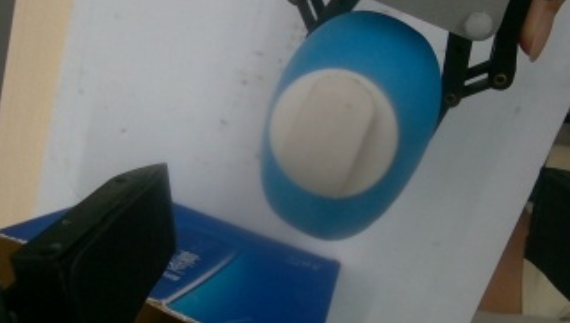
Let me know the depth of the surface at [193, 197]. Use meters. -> around 0.434 m
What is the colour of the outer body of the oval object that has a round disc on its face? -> The outer body of the oval object is blue.
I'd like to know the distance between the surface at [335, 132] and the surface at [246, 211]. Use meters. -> around 0.337 m
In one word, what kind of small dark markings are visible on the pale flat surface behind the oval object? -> Spots
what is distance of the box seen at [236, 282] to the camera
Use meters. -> around 0.317 m
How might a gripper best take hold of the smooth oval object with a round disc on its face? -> Gently, by its opposite outer sides.
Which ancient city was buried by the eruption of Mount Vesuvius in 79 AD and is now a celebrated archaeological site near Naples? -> The city was Pompeii.
